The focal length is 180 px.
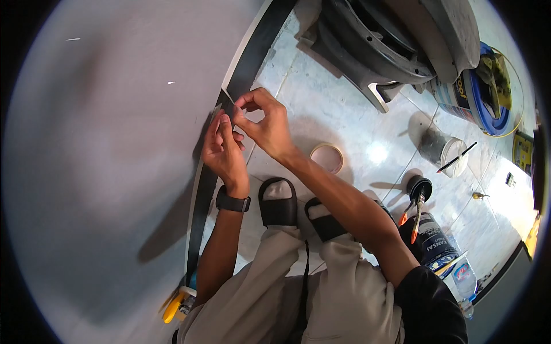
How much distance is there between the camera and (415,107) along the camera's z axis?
0.324 m

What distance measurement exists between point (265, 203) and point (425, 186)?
457mm

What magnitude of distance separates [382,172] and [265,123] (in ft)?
1.102

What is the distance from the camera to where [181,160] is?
280mm

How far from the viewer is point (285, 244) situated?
1.223ft

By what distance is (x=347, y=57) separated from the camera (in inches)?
9.67

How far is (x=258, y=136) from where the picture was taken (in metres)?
0.297

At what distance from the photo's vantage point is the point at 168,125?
207 mm

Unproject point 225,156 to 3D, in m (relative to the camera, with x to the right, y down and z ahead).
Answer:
(-0.083, -0.023, 0.289)

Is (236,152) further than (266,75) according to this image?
No

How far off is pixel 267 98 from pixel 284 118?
4.6cm

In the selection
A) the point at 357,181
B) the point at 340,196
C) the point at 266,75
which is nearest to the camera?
the point at 340,196

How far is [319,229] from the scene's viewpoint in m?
0.478

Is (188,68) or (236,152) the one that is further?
(236,152)

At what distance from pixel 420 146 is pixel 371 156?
0.153 metres

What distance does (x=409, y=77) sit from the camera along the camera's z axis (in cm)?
20.9

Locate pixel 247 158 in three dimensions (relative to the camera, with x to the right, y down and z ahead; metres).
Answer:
(-0.074, -0.032, 0.479)

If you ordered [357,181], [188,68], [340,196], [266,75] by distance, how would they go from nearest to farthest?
1. [188,68]
2. [340,196]
3. [266,75]
4. [357,181]

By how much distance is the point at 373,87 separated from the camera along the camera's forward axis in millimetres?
280

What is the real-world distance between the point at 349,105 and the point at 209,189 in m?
0.458

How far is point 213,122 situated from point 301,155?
0.171 meters

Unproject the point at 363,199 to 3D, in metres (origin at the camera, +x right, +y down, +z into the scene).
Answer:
(0.152, 0.051, 0.273)

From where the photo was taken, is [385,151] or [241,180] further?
[385,151]
